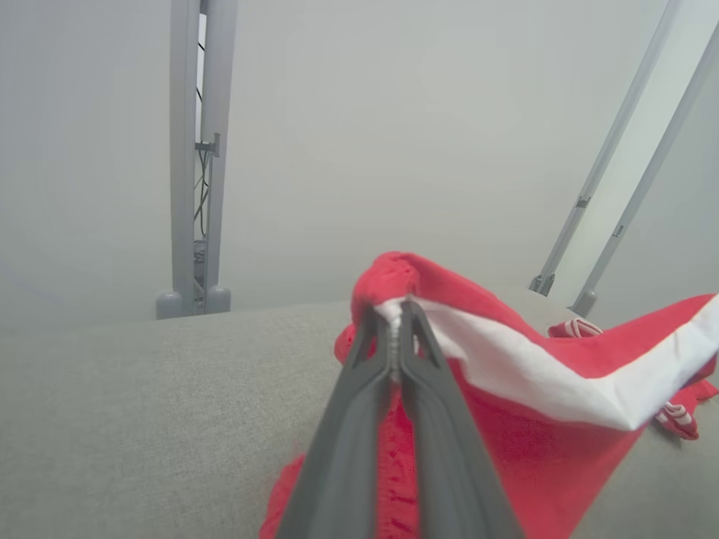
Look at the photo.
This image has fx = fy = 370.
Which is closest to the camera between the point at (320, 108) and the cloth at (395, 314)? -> The cloth at (395, 314)
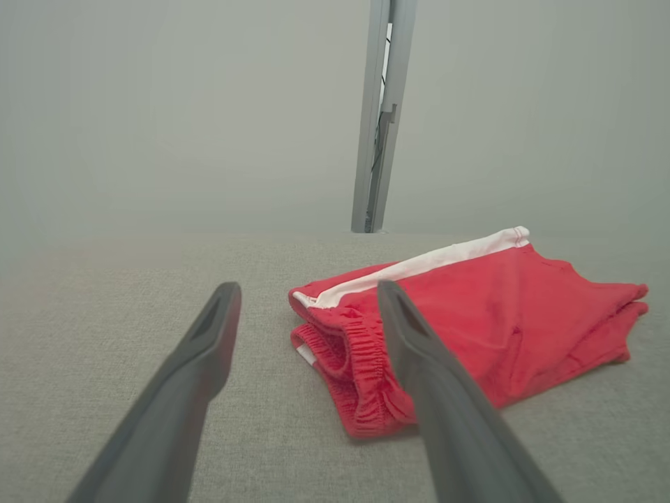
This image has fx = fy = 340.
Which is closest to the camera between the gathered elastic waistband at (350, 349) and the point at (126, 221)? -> The gathered elastic waistband at (350, 349)
